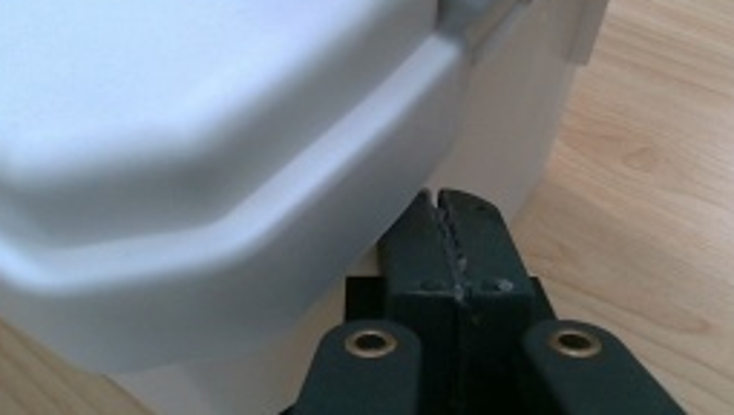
Work out how far the point at column 61, row 15 is from the point at column 295, row 76.
(a) 1.0 cm
(b) 1.5 cm
(c) 3.4 cm
(d) 2.3 cm
c
More than 4 cm between the camera and the point at column 125, row 24?
(a) No
(b) Yes
b
which of the point at column 105, row 257 and the point at column 577, row 108 does the camera see from farther away
(a) the point at column 577, row 108
(b) the point at column 105, row 257
a
In this picture, how far from the camera is the point at column 61, row 15?
(a) 8.3 cm
(b) 24.3 cm
(c) 14.2 cm
a
How far back from the lens is the point at column 82, row 56?
(a) 7.7 cm
(b) 15.8 cm
(c) 32.5 cm
a
Say the depth of the point at column 295, row 76.
(a) 15.8 cm
(b) 7.5 cm
(c) 33.2 cm
(d) 69.9 cm
b
